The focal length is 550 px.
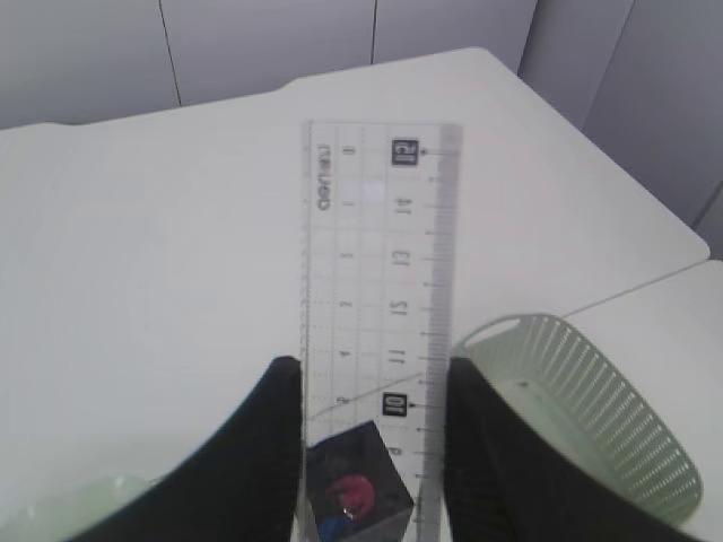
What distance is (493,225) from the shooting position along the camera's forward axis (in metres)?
0.778

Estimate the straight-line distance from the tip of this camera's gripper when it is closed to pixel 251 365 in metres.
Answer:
0.502

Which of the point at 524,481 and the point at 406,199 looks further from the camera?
the point at 406,199

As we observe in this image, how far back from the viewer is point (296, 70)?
42.73 inches

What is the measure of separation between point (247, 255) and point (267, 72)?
49.5cm

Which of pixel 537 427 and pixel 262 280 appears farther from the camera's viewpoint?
pixel 262 280

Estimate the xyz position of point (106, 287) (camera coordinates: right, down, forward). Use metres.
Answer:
(-0.300, 0.041, 0.656)

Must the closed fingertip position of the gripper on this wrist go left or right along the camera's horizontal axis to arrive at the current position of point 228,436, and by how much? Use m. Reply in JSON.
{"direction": "left", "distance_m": 0.023}

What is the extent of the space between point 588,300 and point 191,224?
1.699 feet

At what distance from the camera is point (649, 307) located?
0.693 m

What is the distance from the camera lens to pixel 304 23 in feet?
3.367

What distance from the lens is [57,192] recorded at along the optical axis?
758mm

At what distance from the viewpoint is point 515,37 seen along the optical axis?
1.315m

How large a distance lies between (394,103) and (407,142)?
0.897 metres

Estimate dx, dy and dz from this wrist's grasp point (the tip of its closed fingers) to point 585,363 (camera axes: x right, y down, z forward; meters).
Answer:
(0.216, 0.076, 0.426)

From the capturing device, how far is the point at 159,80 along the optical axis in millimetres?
977

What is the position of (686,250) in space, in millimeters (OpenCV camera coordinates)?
(443, -3, 767)

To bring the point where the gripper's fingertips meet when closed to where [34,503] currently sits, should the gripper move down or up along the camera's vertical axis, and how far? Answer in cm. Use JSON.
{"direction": "down", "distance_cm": 16.5}

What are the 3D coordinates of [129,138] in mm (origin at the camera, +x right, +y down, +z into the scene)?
(-354, -174, 850)

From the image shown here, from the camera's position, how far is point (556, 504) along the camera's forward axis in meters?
0.068

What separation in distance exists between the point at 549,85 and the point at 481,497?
1406 mm

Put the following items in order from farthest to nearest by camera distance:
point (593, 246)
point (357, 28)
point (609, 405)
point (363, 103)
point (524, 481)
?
point (357, 28) > point (363, 103) > point (593, 246) > point (609, 405) > point (524, 481)

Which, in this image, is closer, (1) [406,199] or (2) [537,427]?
(1) [406,199]

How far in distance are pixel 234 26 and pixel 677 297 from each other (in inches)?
31.89

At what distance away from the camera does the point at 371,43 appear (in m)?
1.127

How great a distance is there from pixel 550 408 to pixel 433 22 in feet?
2.865

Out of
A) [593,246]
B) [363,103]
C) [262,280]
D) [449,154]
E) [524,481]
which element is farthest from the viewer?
[363,103]
